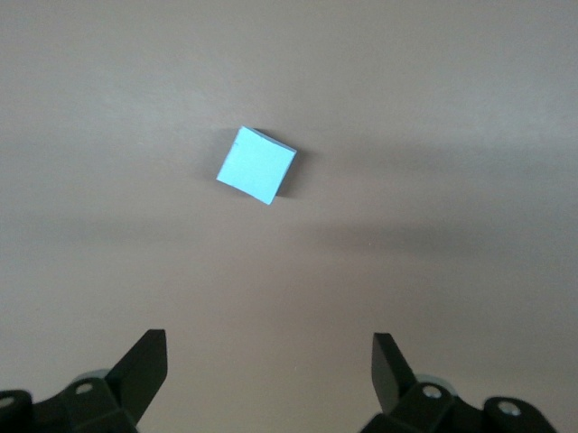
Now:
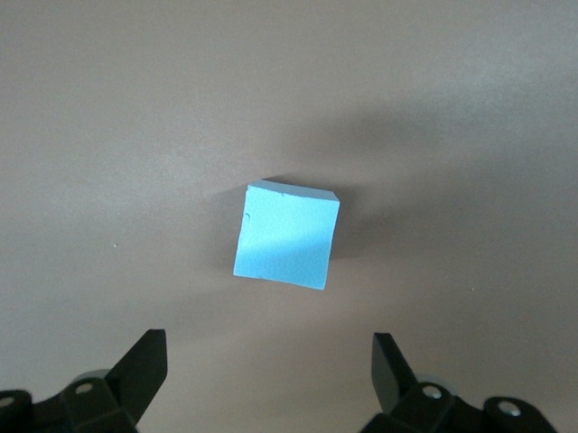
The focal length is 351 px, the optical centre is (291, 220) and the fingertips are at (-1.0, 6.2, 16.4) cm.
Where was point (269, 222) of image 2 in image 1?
[248, 152]
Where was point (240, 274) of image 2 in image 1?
[220, 180]
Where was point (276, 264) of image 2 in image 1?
[245, 180]
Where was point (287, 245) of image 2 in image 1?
[255, 170]
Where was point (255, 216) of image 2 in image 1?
[241, 145]
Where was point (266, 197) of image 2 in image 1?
[251, 136]
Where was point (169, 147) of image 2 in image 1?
[197, 87]
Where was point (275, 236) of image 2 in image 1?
[249, 162]
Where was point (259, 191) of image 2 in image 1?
[248, 131]
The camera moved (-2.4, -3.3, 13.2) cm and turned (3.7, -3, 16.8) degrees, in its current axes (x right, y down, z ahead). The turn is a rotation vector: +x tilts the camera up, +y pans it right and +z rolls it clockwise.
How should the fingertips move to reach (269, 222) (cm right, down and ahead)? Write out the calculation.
Match in image 1: (248, 152)
Lens distortion: small
Without the rotation = (248, 152) rotated by (-3.7, 3, -16.8) degrees = (252, 188)
Shift in y = 188 - 222 = -34 px
Pixels from centre = 188 - 220 = -32 px
Depth = (focal length * move down - pixels from centre * move ahead) / shift = (351 * (-3.3) - (-32) * 13.2) / (-34) = (-1158.3 - (-422.4)) / (-34) = -735.9 / (-34) = 21.6 cm
Right of the camera = (x - centre x) * depth / focal length = (269 - 291) * 21.6 / 351 = -1.4 cm
Down from the camera = (y - centre y) * depth / focal length = (222 - 220) * 21.6 / 351 = 0.1 cm
Offset = (right, down, depth) - fingertips = (-1.4, 0.1, 21.6) - (-1.0, 6.2, 16.4) = (-0.4, -6.1, 5.2) cm
Would closing now pinch that exact spot? no
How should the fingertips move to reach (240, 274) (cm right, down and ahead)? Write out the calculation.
Match in image 1: (220, 180)
Lens distortion: small
Without the rotation = (220, 180) rotated by (-3.7, 3, -16.8) degrees = (234, 222)
Shift in y = 222 - 274 = -52 px
Pixels from centre = 222 - 220 = 2 px
Depth = (focal length * move down - pixels from centre * move ahead) / shift = (351 * (-3.3) - 2 * 13.2) / (-52) = (-1158.3 - 26.4) / (-52) = -1184.7 / (-52) = 22.8 cm
Right of the camera = (x - centre x) * depth / focal length = (240 - 291) * 22.8 / 351 = -3.3 cm
Down from the camera = (y - centre y) * depth / focal length = (274 - 220) * 22.8 / 351 = 3.5 cm
Offset = (right, down, depth) - fingertips = (-3.3, 3.5, 22.8) - (-1.0, 6.2, 16.4) = (-2.3, -2.7, 6.4) cm
Would closing now pinch that exact spot? no
